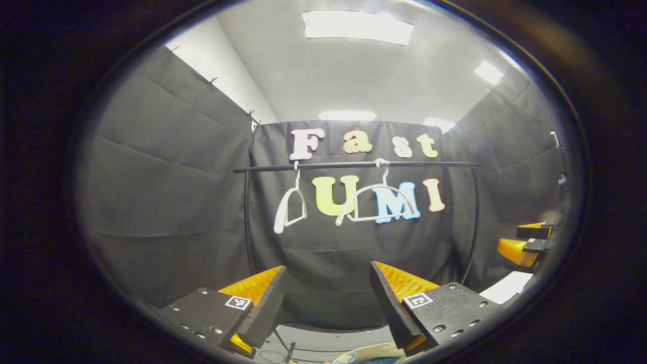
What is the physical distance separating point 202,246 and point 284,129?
1.157 metres

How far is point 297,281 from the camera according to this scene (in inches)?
34.58

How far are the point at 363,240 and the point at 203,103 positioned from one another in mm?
1437

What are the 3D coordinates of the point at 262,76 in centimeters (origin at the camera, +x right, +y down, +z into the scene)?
(-83.4, -166.2, 162.4)

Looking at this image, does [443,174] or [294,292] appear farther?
[443,174]

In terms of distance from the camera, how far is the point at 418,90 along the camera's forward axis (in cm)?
182.5

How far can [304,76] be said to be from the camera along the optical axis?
1746 mm

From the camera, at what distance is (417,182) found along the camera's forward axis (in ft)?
3.588

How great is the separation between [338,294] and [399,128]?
63.24 inches

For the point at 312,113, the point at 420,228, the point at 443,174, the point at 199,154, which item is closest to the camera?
the point at 199,154

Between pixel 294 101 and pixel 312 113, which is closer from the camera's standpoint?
pixel 294 101

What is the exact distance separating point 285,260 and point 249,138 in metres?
1.092

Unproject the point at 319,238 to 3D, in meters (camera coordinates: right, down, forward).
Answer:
(-0.023, 0.394, 0.976)

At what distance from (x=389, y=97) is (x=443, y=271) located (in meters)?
2.788

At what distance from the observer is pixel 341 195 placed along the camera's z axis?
1.118m

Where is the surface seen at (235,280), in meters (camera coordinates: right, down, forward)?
(-0.553, 0.692, 0.738)

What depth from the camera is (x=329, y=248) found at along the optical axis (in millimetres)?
950

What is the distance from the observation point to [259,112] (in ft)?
6.199

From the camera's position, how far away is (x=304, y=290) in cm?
85.9

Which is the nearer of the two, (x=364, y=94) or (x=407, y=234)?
(x=407, y=234)

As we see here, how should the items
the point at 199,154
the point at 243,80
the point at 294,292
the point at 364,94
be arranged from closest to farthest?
the point at 199,154
the point at 294,292
the point at 243,80
the point at 364,94

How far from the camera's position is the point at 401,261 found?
2.984ft

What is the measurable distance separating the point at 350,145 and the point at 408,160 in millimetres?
496
